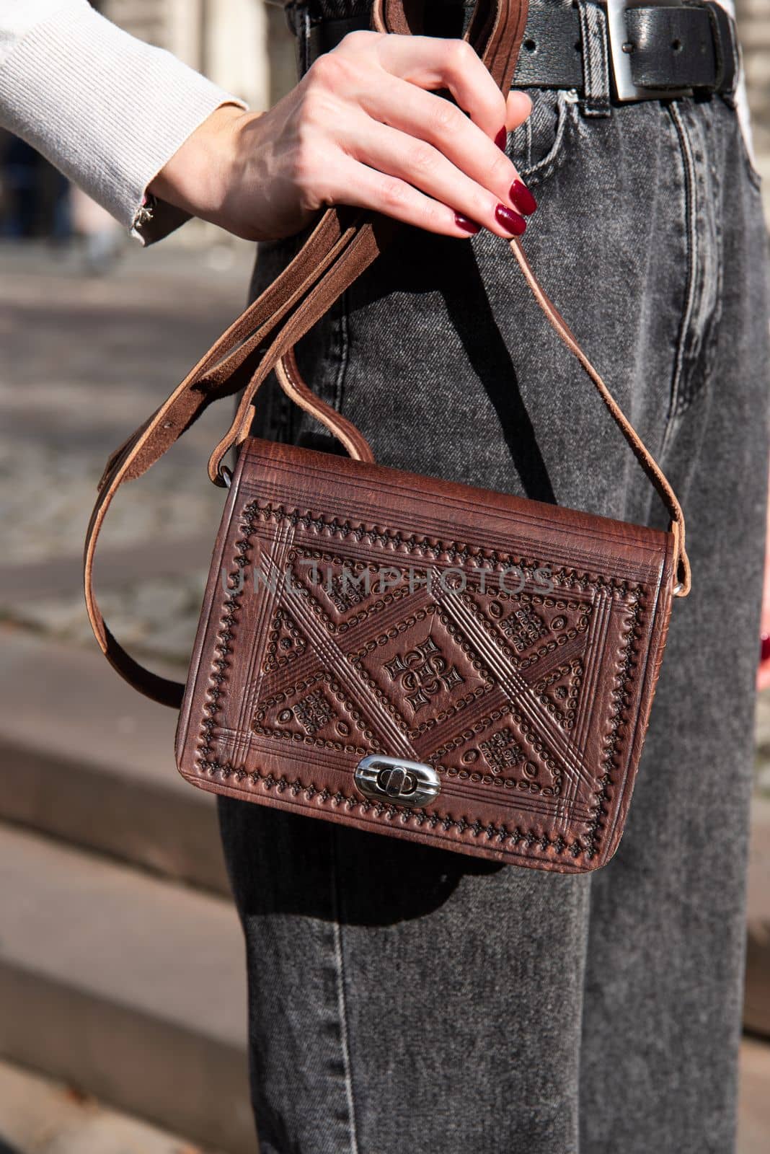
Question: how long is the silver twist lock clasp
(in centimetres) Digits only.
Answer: 4

